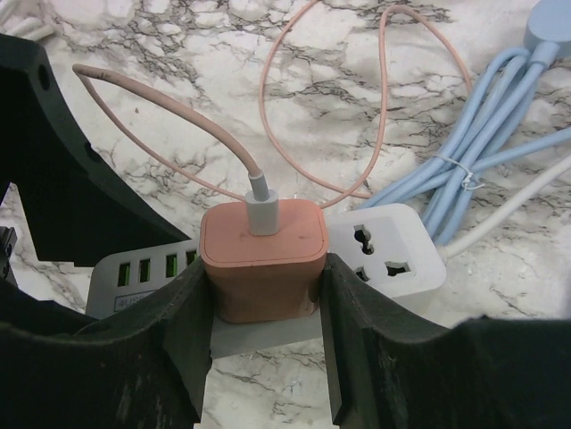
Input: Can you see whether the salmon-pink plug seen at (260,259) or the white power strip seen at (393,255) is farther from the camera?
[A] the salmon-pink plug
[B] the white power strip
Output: [B]
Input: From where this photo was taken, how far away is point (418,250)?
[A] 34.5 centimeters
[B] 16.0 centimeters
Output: [B]
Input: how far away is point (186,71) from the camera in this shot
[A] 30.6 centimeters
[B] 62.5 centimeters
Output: [A]
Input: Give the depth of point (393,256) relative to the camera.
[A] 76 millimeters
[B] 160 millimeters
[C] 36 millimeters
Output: [B]
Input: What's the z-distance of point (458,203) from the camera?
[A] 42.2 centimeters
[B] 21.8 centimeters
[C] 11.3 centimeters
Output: [B]
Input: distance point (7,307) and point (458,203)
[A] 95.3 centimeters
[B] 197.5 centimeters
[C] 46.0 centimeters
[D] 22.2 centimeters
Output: [D]
